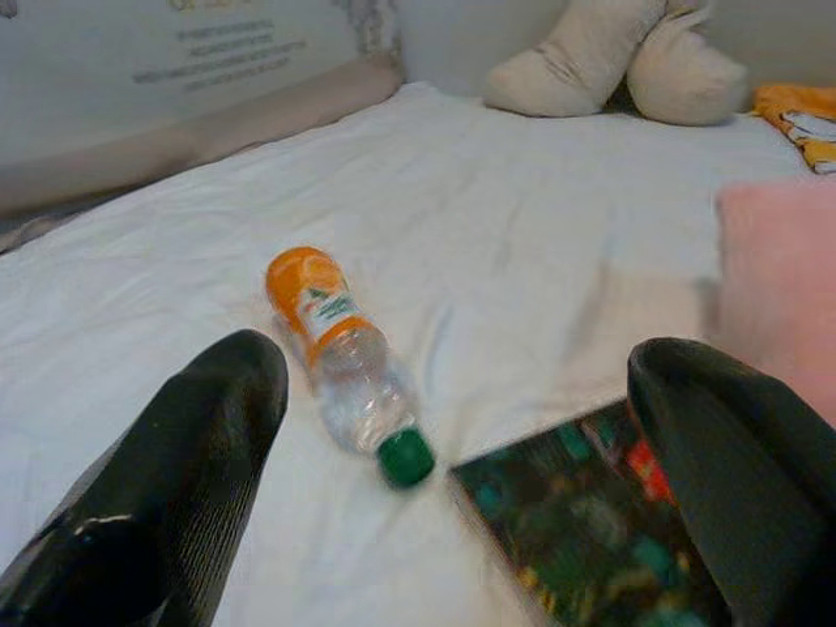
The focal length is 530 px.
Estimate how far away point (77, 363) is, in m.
0.39
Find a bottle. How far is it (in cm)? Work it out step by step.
Pixel: (345, 365)
Opposite edges: (312, 387), (390, 349)
Size in the image = √((390 − 312)² + (387 − 349)²) = 87 px
True size ≈ 5.7 cm
Depth = focal length × true size ÷ size in the image = 530 × 5.7 ÷ 87 = 34.7 cm
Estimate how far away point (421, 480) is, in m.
0.29
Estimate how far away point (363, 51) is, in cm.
110.1
